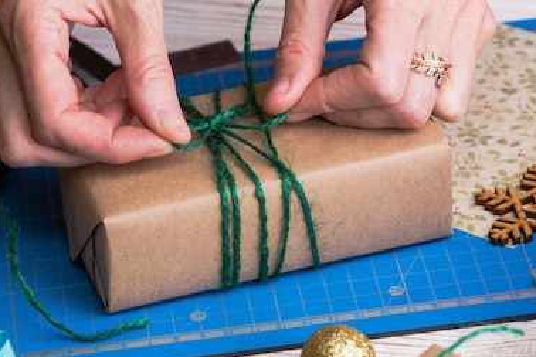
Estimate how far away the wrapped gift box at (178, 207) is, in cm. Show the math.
Edge pixels: (68, 244), (451, 165)
Actual size ~ 18.3 cm
Size in pixels = sqrt((451 - 68)**2 + (244 - 165)**2) = 391 px
Focal length ~ 2120 px
Depth = focal length * actual size / size in pixels = 2120 * 18.3 / 391 = 99.2 cm
